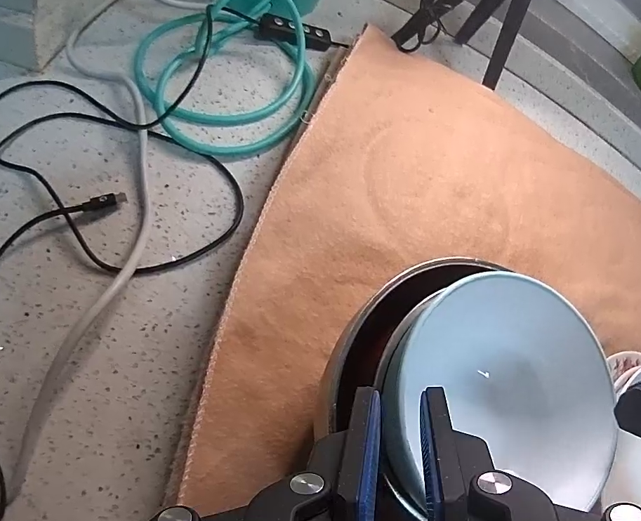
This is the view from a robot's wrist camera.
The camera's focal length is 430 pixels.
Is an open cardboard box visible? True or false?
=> False
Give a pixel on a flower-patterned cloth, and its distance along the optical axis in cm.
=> I can't see the flower-patterned cloth here.
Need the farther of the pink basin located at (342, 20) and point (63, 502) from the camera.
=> I don't see any pink basin in this image.
